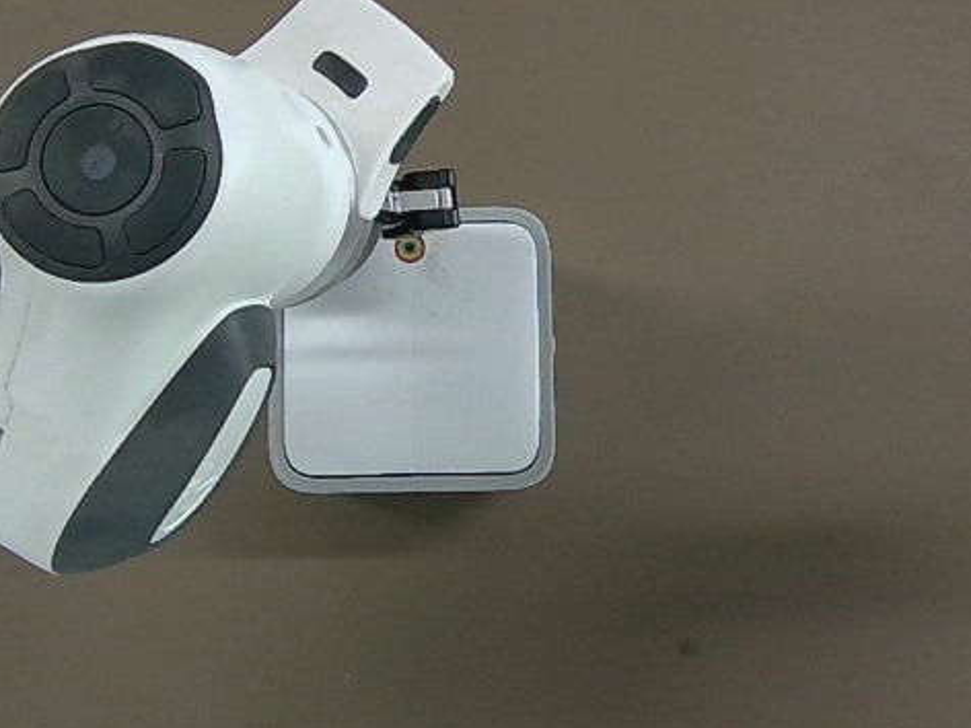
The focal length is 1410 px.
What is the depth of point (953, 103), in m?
0.874
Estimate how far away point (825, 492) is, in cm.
84.5
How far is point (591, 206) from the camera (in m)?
0.865
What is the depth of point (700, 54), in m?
0.876
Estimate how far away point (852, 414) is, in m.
0.848
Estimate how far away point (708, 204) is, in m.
0.865
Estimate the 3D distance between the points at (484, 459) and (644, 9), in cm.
32.0
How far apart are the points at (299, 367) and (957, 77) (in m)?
0.456
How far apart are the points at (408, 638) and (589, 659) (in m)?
0.108
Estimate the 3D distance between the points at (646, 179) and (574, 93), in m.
0.070
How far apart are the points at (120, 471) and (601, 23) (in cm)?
54.0
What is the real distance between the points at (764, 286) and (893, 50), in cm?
17.1
